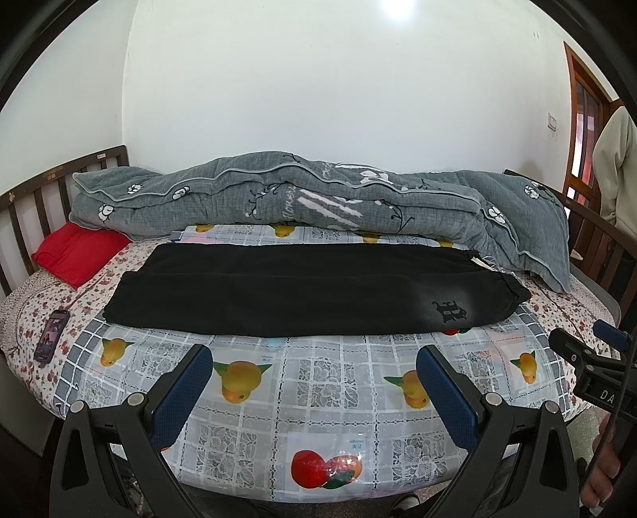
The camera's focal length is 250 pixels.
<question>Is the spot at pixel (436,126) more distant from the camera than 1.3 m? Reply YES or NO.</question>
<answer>NO</answer>
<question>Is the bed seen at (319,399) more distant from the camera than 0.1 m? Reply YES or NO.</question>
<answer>YES</answer>
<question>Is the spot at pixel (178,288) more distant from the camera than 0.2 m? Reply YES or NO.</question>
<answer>YES</answer>
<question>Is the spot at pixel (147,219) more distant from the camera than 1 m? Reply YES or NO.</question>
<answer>NO</answer>
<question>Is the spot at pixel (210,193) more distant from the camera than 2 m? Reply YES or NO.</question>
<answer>NO</answer>
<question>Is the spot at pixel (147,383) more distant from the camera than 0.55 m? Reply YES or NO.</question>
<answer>NO</answer>
